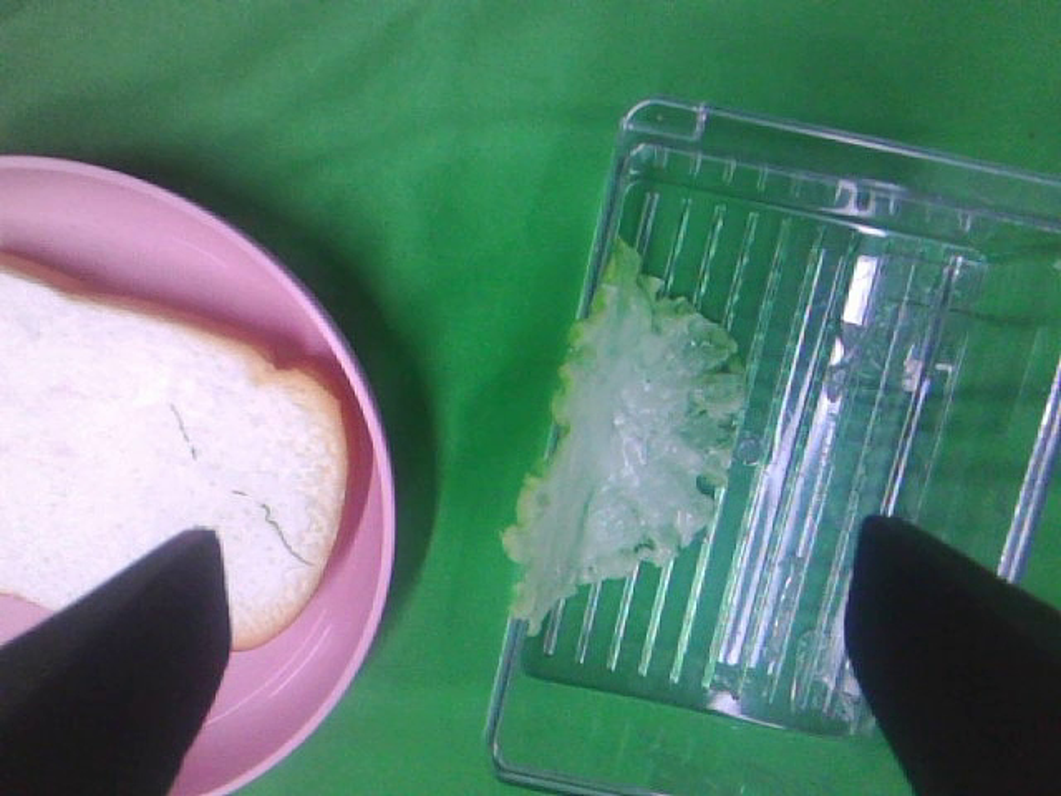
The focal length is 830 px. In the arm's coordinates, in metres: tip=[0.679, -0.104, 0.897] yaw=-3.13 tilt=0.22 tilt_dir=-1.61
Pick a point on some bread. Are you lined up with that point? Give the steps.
Bread: pixel (150, 423)
Going straight down, the gripper lands at: (515, 398)
Error right in the image ≈ -0.107 m
Error up in the image ≈ -0.004 m
Image right, in the arm's axes = (cos(yaw), sin(yaw)) = (cos(-3.13), sin(-3.13)) = (-1.000, -0.012)
Image up, in the arm's axes = (-sin(yaw), cos(yaw)) = (0.012, -1.000)
Move = error right * image right + error up * image up = -0.107 * (-1.000, -0.012) + (-0.004) * (0.012, -1.000) = (0.107, 0.005) m
New position = tip + move = (0.679, -0.104) + (0.107, 0.005) = (0.786, -0.099) m
Length of the move = sqrt(0.107^2 + 0.005^2) = 0.107 m
Lined up (within 0.02 m)? 0.107 >= 0.02, so no
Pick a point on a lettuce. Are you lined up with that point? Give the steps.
Lettuce: pixel (650, 398)
Going straight down, the gripper lands at: (515, 398)
Error right in the image ≈ 0.043 m
Error up in the image ≈ 0.002 m
Image right, in the arm's axes = (cos(yaw), sin(yaw)) = (cos(-3.13), sin(-3.13)) = (-1.000, -0.012)
Image up, in the arm's axes = (-sin(yaw), cos(yaw)) = (0.012, -1.000)
Move = error right * image right + error up * image up = 0.043 * (-1.000, -0.012) + 0.002 * (0.012, -1.000) = (-0.043, -0.003) m
New position = tip + move = (0.679, -0.104) + (-0.043, -0.003) = (0.636, -0.107) m
Length of the move = sqrt((-0.043)^2 + (-0.003)^2) = 0.043 m
Lined up (within 0.02 m)? 0.043 >= 0.02, so no
